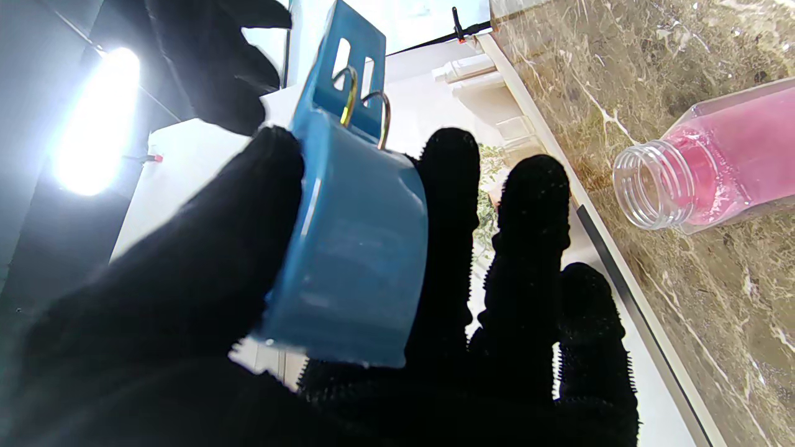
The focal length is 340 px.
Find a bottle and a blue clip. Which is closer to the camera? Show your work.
Bottle: pixel (702, 171), depth ≈ 16.5 cm
Blue clip: pixel (350, 236), depth ≈ 7.2 cm
Compare the depths: 7.2 < 16.5
Closer to the camera: blue clip
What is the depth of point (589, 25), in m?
0.423
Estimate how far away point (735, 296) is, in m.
0.314
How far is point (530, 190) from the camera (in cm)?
9.2
